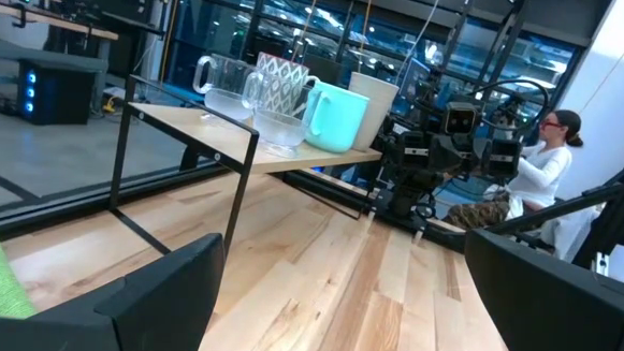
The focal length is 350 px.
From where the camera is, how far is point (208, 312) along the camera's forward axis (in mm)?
93

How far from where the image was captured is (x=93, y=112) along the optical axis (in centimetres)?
344.7

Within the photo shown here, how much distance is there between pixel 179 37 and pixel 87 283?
5123mm

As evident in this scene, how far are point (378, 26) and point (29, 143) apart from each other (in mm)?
3460

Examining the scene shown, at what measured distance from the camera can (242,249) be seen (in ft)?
1.550

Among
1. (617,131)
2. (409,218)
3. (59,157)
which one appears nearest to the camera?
(409,218)

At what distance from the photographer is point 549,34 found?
3203mm

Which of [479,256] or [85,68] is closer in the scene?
[479,256]

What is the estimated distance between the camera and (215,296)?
9.7 cm

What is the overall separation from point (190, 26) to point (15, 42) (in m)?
2.170

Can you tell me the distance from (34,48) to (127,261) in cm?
361.8

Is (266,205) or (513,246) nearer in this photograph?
(513,246)

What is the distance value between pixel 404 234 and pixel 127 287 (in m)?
0.701

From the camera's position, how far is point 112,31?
3.517 metres

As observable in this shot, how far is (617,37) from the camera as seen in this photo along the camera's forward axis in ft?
9.301

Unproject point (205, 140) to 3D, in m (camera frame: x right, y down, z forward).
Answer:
(-0.114, -0.038, 0.373)

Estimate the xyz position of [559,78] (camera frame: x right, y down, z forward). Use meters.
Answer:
(2.306, -0.901, 3.241)

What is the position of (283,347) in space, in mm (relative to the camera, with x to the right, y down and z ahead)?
(-28, 166, 329)

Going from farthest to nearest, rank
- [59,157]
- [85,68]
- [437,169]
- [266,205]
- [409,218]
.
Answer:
[85,68] → [59,157] → [409,218] → [266,205] → [437,169]

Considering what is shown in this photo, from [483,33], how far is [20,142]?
13.762ft

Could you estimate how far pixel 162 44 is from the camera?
15.102ft

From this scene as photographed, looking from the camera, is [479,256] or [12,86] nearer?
[479,256]

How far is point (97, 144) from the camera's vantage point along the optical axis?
2.901 m
